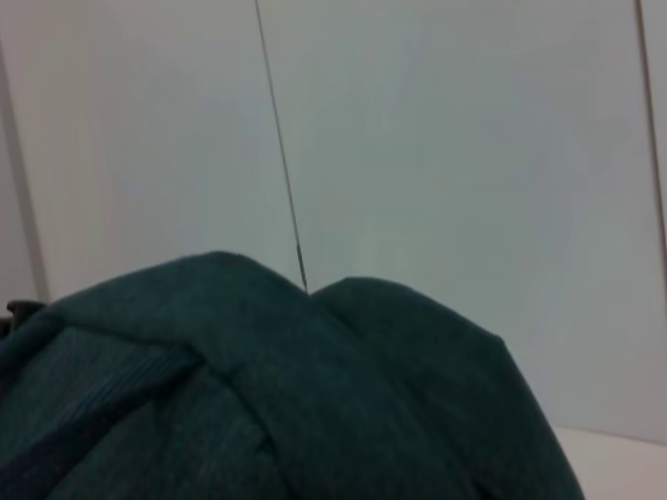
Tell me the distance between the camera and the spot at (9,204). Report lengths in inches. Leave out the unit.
52.1

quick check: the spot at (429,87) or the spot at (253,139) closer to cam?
spot at (429,87)

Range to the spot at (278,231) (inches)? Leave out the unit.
29.9

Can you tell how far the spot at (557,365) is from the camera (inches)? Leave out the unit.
21.1

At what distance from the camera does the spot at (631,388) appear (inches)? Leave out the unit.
19.5

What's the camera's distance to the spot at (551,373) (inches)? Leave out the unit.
21.2

